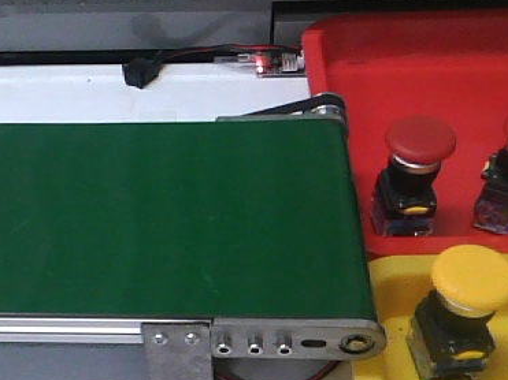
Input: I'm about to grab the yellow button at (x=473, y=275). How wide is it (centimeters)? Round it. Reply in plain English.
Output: In reality, the yellow button at (x=473, y=275) is 3 centimeters wide.
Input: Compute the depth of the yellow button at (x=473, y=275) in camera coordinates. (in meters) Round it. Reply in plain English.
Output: The distance between the lens and the yellow button at (x=473, y=275) is 0.30 meters.
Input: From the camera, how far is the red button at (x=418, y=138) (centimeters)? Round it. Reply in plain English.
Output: The camera sees the red button at (x=418, y=138) at a depth of 36 centimeters.
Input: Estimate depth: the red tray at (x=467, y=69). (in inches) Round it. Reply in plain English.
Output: The z-distance from the camera to the red tray at (x=467, y=69) is 21 inches.
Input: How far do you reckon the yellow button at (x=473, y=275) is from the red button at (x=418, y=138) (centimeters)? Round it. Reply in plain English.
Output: distance from the yellow button at (x=473, y=275) to the red button at (x=418, y=138) is roughly 9 centimeters
